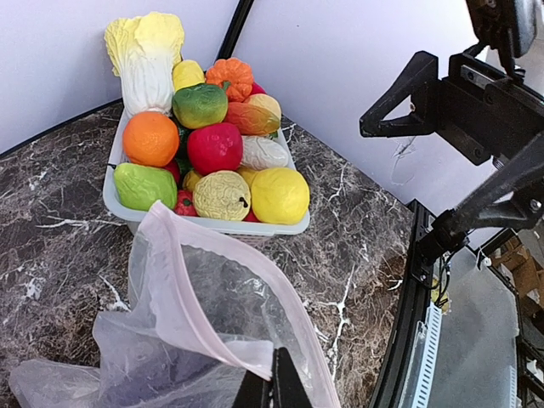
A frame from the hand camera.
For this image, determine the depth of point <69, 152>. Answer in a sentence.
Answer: The camera is separated from point <69, 152> by 42.0 centimeters.
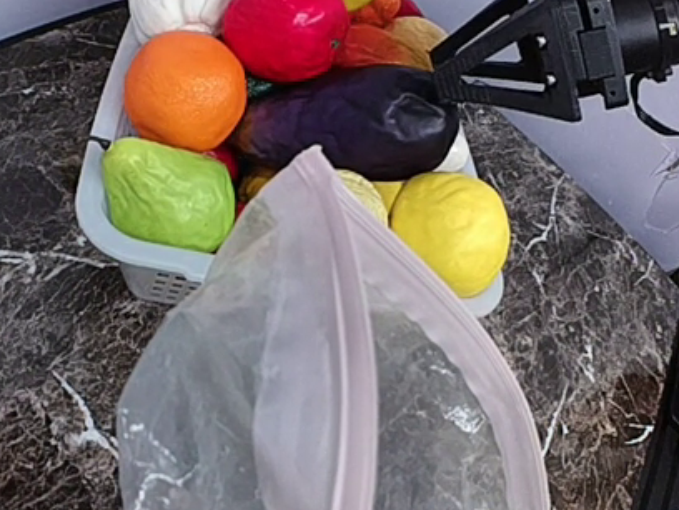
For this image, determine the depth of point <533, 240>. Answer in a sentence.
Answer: The camera is separated from point <533, 240> by 58.9 centimeters.
